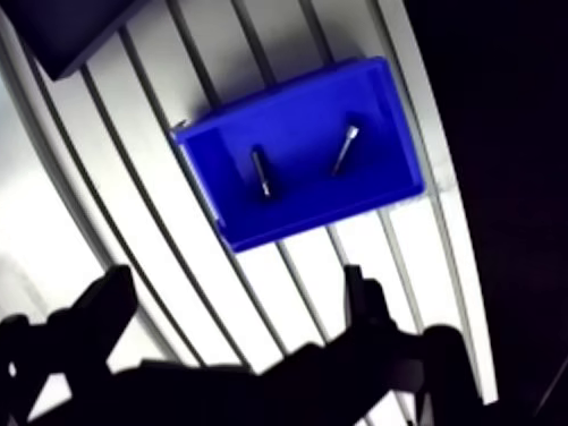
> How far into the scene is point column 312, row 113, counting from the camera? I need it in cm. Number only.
35.4
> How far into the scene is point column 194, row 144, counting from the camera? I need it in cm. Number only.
34.1
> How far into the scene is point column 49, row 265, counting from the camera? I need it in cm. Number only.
42.4
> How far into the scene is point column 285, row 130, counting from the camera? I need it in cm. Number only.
36.1
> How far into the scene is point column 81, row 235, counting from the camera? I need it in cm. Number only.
40.6
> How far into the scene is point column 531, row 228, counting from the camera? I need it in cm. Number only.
140.1
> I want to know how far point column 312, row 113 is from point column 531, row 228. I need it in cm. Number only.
137.1
